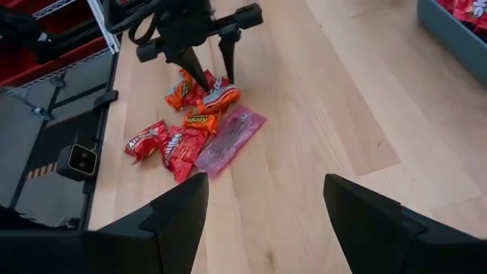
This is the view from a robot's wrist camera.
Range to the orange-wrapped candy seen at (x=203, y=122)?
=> 0.356 meters.
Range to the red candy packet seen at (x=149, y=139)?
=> 0.372 meters.
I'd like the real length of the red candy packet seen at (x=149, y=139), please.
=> 0.065 meters.
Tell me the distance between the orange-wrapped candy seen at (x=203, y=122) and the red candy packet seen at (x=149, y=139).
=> 0.090 meters.
